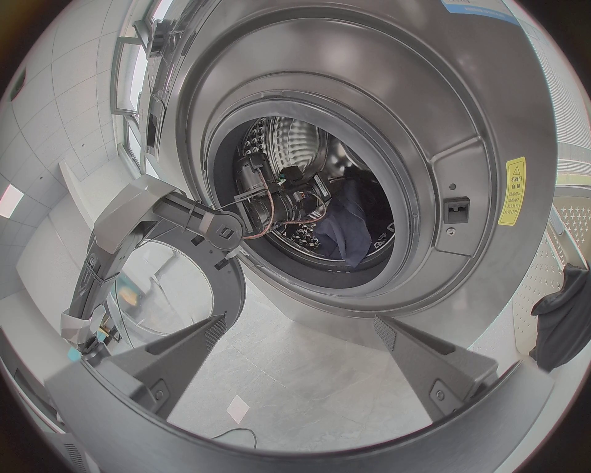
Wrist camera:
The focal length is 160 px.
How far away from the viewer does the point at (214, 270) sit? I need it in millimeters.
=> roughly 335 millimeters
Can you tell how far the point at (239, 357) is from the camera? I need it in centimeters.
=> roughly 56.9 centimeters
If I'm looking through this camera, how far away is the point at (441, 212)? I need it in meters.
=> roughly 0.103 meters
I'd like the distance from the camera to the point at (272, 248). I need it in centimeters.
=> roughly 36.5 centimeters
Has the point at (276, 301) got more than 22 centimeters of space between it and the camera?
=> yes
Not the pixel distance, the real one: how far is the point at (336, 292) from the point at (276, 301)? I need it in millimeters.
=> roughly 291 millimeters
